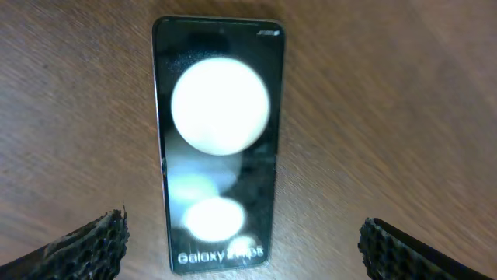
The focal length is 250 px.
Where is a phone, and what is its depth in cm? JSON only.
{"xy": [218, 54], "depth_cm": 13.9}
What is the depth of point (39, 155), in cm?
14.6
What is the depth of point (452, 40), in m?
0.17
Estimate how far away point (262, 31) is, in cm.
13.9
